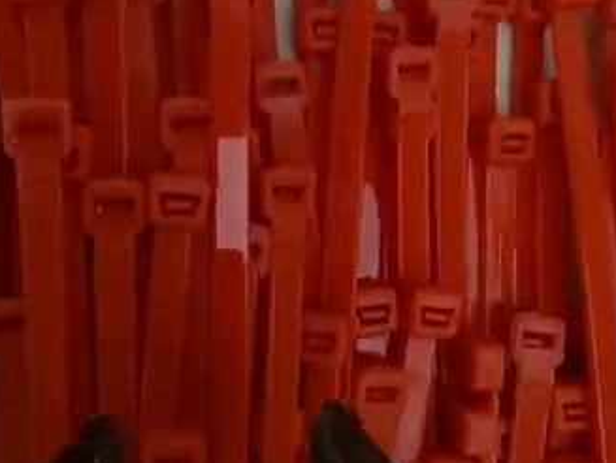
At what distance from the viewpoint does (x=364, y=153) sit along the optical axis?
0.407 feet

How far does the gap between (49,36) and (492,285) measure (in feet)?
0.287

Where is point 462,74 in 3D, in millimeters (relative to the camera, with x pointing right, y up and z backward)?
(26, 27, -129)

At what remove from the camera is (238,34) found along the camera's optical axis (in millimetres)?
113

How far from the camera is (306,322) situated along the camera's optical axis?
0.401 feet

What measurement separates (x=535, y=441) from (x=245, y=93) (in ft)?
0.258

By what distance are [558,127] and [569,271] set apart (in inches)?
1.03

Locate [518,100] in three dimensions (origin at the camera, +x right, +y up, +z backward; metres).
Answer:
(0.038, 0.024, -0.138)

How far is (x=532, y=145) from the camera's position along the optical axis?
5.29 inches

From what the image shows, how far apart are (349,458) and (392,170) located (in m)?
0.056

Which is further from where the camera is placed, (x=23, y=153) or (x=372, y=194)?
(x=372, y=194)

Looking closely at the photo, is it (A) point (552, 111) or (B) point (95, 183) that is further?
(A) point (552, 111)

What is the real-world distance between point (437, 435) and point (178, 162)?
0.220ft

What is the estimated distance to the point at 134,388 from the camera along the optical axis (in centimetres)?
11.4

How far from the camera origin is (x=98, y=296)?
0.360 feet

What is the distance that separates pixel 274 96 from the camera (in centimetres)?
12.2

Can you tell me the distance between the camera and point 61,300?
0.107 meters

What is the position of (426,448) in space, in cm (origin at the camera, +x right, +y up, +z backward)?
(2.0, -3.8, -13.5)

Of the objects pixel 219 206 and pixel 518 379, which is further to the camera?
pixel 518 379

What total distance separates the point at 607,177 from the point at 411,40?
0.043m

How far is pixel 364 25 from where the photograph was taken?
0.123 m
